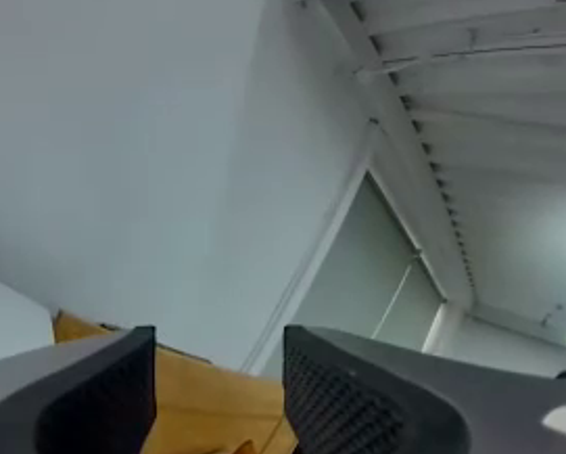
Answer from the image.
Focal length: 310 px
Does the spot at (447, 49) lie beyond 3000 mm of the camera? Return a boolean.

False

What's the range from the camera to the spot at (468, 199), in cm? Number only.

265.0

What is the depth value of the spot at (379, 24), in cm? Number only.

150.4

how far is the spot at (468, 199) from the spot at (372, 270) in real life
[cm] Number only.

104.7

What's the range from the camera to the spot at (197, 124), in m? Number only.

1.121

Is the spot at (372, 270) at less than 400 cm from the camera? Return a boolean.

True

